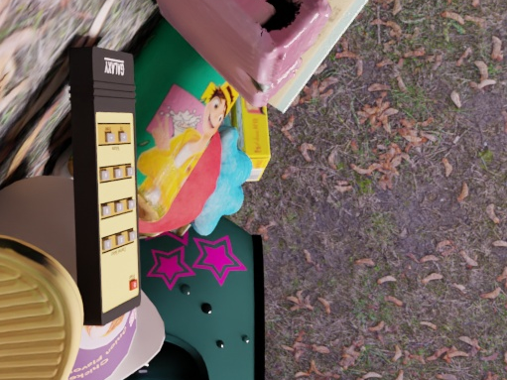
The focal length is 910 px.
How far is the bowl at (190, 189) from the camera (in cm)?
75.3
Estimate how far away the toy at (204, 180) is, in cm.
66.2
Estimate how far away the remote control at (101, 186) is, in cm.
45.6
